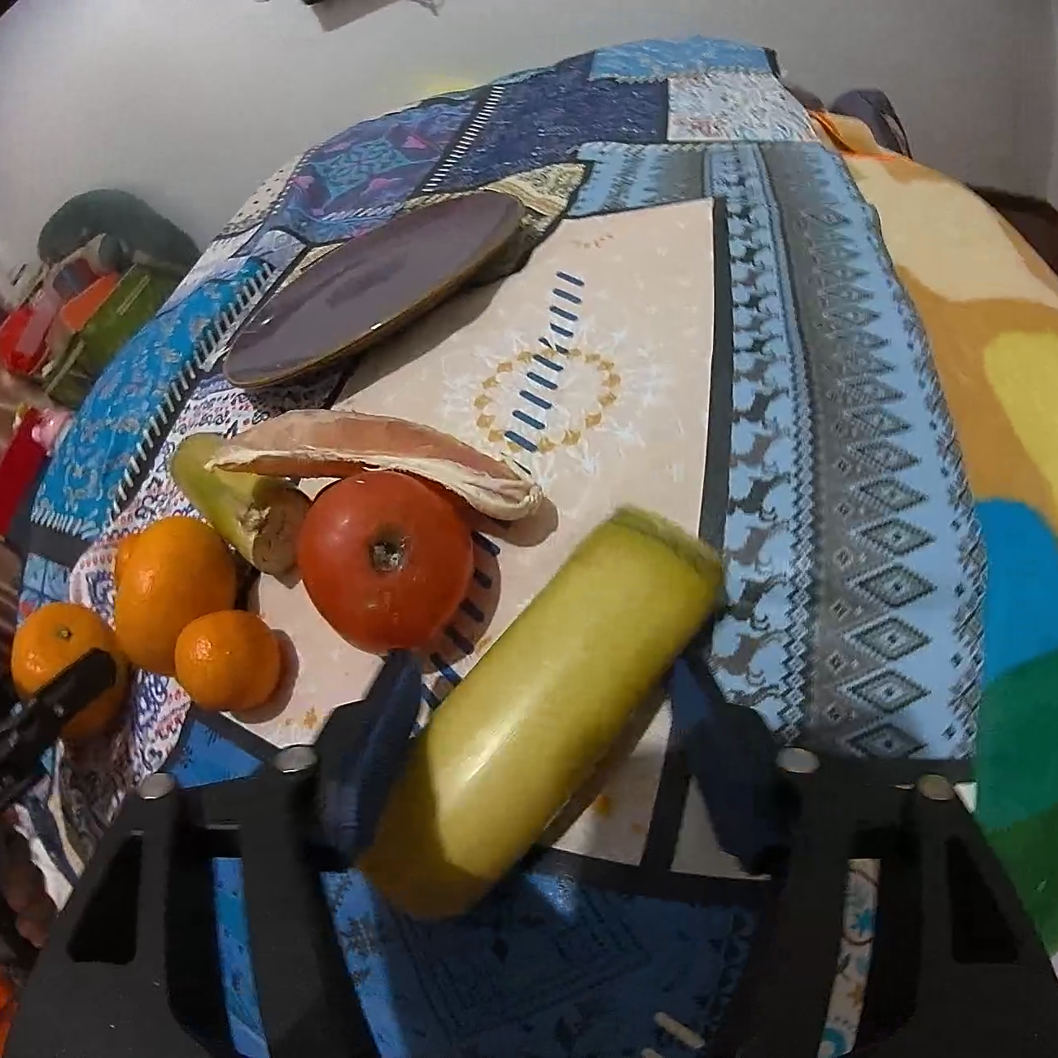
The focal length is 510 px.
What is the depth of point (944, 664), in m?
0.10
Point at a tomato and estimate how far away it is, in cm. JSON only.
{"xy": [386, 560], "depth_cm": 11.5}
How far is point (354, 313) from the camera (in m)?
0.25
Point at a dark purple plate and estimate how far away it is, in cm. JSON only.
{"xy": [386, 277], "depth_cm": 25.9}
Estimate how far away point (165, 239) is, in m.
0.98
